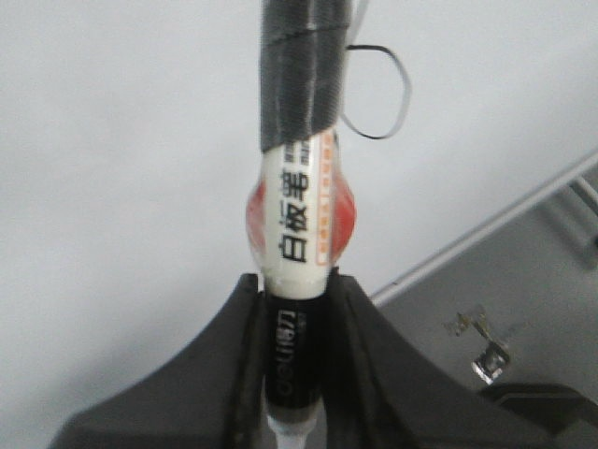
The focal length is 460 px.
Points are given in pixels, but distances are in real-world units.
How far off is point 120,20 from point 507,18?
0.785ft

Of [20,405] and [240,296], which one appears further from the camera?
[20,405]

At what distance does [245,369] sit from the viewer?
2.98 inches

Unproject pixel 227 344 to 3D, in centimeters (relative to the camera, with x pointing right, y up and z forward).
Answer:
(-1.3, -2.5, 8.3)

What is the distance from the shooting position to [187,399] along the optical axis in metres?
0.064

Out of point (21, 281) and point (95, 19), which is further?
point (21, 281)

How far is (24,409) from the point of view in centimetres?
30.0

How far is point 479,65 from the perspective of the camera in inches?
12.23

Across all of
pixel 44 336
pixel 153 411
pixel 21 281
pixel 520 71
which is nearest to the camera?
pixel 153 411

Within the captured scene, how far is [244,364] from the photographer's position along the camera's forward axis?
0.077 meters

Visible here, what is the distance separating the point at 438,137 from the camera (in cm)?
32.6

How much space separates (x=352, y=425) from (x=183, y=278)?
0.236 m

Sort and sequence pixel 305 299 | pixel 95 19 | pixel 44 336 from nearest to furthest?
pixel 305 299, pixel 95 19, pixel 44 336

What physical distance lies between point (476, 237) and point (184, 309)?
0.833 feet

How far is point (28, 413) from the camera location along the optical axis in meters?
0.304

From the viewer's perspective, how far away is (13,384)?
286mm

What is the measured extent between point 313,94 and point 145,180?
0.600ft

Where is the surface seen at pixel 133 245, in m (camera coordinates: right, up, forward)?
(-0.098, -0.024, 0.270)

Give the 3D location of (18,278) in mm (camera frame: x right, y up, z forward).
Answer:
(-152, -40, 250)

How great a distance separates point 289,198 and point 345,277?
0.092 feet

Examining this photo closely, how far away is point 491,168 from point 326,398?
1.009ft

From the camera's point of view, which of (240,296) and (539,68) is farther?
(539,68)

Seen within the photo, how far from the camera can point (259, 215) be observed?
0.109m
